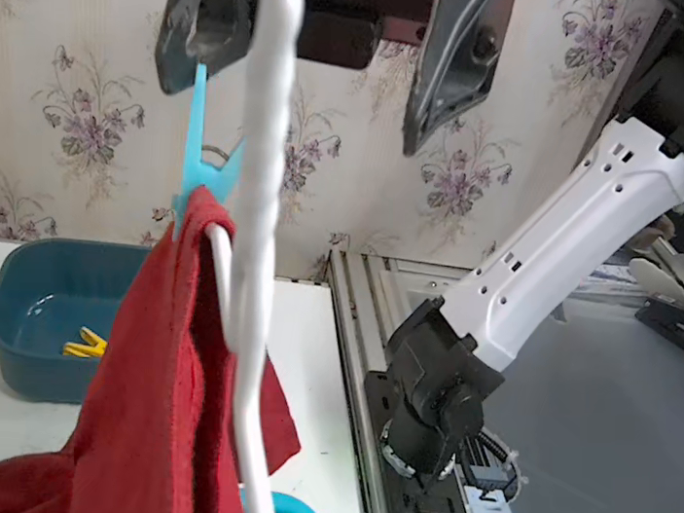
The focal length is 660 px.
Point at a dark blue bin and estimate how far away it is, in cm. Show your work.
Location: (62, 279)
Edges: (15, 393), (83, 240)
Size in the image = sqrt((83 - 15)^2 + (393 - 240)^2) = 167 px
True size ≈ 16.7 cm
Depth = focal length * true size / size in the image = 660 * 16.7 / 167 = 66.0 cm
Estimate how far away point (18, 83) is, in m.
0.73
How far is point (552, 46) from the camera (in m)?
0.73
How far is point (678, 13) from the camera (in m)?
0.39
